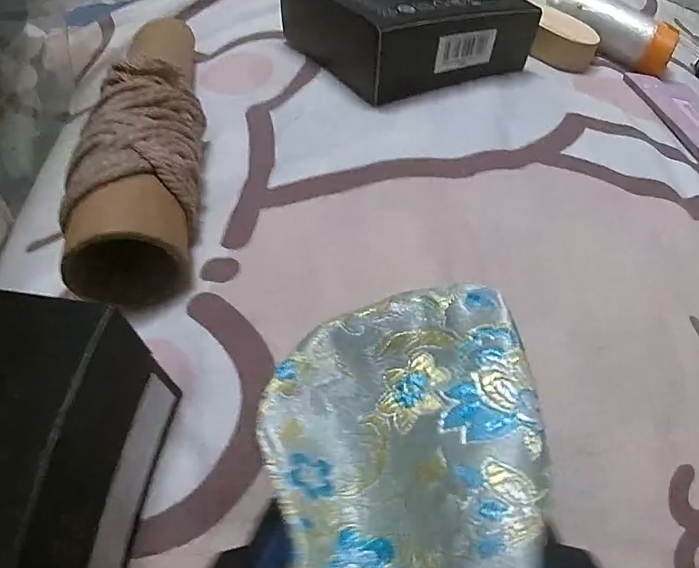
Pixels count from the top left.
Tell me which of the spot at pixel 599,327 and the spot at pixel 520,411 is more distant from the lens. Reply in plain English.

The spot at pixel 599,327, it's more distant.

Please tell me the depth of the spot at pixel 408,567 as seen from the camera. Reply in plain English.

Estimated at 9 centimeters.

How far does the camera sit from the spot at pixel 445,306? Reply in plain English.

Somewhere near 11 centimeters.

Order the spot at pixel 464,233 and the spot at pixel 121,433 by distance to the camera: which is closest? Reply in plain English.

The spot at pixel 121,433.

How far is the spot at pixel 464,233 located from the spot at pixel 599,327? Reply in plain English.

Estimated: 6 centimeters.

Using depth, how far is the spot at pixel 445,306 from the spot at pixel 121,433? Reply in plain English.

Best guess: 9 centimeters.

